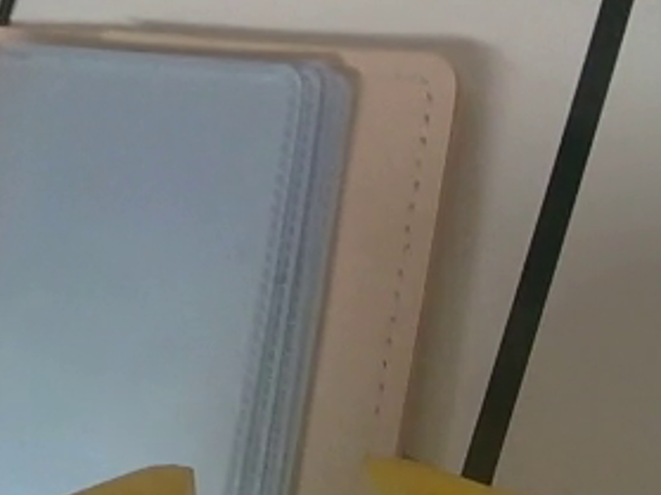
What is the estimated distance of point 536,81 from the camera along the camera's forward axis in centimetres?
12.7

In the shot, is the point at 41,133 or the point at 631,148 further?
the point at 41,133

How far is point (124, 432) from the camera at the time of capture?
133 mm

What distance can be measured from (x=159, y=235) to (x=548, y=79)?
2.29 inches

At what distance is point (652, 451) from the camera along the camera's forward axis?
11.8cm

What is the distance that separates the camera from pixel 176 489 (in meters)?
0.085

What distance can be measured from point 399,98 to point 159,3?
4.5 centimetres

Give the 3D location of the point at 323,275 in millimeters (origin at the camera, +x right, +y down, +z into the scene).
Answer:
(-1, 4, 127)

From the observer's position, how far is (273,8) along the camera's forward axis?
0.462 ft

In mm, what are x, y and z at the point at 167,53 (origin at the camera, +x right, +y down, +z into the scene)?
(-25, -30, 142)

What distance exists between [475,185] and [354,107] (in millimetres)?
20

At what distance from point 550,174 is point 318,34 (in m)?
0.040

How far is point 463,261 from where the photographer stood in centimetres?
12.7

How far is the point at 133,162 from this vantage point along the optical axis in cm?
13.7

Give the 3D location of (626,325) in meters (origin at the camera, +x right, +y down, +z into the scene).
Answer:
(0.037, 0.009, 0.120)

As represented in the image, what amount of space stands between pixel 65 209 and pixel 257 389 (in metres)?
0.041

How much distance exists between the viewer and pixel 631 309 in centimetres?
12.0

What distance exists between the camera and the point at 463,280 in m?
0.127

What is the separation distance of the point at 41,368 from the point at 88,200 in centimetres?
2.6
